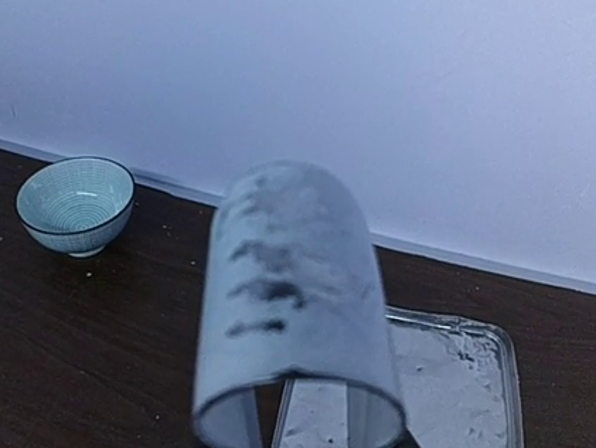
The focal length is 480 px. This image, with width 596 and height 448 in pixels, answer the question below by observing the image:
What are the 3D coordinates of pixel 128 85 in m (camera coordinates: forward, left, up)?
(0.471, 0.180, 0.144)

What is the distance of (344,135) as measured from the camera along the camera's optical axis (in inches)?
17.86

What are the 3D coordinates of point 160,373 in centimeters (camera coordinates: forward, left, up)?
(34.4, 10.4, -11.4)

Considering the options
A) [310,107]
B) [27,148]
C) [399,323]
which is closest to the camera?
[399,323]

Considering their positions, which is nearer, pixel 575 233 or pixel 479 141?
pixel 479 141

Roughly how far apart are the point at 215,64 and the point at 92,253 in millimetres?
213

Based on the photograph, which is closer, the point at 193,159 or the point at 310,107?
the point at 310,107

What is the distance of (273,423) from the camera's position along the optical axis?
12.83 inches

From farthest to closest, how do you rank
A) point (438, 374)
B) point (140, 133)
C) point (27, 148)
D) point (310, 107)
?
point (27, 148), point (140, 133), point (310, 107), point (438, 374)

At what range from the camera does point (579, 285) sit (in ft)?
1.577

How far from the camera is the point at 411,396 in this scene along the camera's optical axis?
35.3 centimetres

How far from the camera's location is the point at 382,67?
0.404 metres

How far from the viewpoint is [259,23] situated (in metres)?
0.403

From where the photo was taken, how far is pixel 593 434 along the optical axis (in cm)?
33.2

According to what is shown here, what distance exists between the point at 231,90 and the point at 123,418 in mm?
309

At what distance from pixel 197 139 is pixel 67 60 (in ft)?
0.577

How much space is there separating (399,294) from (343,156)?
0.144 meters

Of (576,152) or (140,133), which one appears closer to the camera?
(576,152)

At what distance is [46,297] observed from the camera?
37.6 cm

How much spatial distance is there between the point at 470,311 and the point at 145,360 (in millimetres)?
293

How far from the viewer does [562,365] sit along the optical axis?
389 millimetres

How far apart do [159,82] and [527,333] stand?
1.442 ft

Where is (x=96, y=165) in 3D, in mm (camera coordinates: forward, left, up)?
(435, 195, 55)
